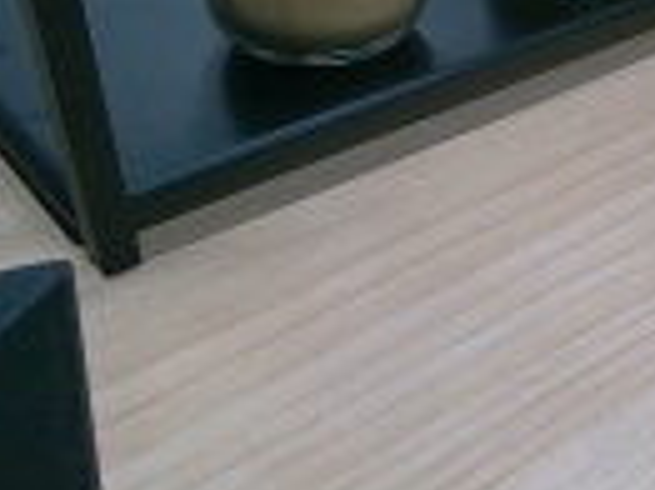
Q1. The point at column 262, row 232 farther than the point at column 17, row 372 by? Give it in cm. Just the number.
A1. 22.8

Q2. Between the point at column 447, row 257 and the point at column 252, row 2, how far is it? Give it in cm. Just the number.
A2. 10.3

Q3. Using depth, how far is the point at column 417, row 152 from the point at column 352, row 57? Give it in cm. Just the number.
A3. 3.9

Q4. is the camera less than 60 cm away from the point at column 417, row 152
A4. yes

Q5. Need depth of the point at column 352, row 57 from the camera. Give it in cm. Just the number.
A5. 35.3

Q6. What's the z-distance of the point at column 252, row 2 from the camera? Give it in cm. Just the number.
A6. 33.8

Q7. What's the 3D distance the point at column 332, row 137 to the point at column 17, row 372? Give it in cm. Just the number.
A7. 25.3

Q8. Is the point at column 332, row 137 more than 10 cm from where the picture was taken?
A8. yes

